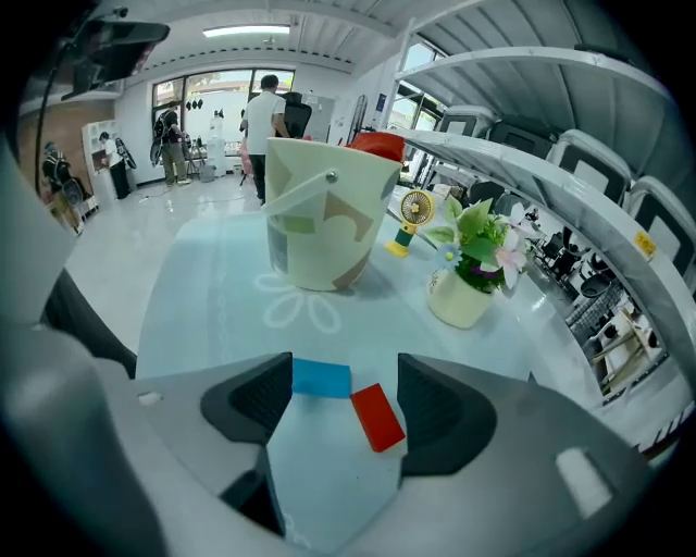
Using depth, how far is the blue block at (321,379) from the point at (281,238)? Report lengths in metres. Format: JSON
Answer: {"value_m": 0.166}
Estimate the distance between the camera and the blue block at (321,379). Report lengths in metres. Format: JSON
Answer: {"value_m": 0.141}
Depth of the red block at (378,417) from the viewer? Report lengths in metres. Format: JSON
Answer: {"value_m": 0.124}
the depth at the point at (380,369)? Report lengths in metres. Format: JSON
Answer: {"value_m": 0.172}
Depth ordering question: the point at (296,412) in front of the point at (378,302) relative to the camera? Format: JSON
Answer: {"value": true}
